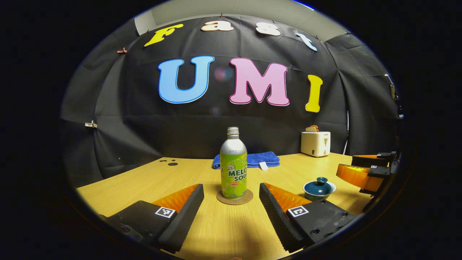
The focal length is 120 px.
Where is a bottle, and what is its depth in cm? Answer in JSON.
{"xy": [233, 151], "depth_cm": 24.2}
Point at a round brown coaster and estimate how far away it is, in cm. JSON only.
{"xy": [243, 200], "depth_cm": 23.6}
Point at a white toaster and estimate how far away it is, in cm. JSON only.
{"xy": [315, 147], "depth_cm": 56.3}
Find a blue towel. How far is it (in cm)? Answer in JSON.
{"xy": [267, 157], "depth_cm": 59.2}
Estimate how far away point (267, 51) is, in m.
0.548
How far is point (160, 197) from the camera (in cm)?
22.2
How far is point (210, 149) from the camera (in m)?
0.637
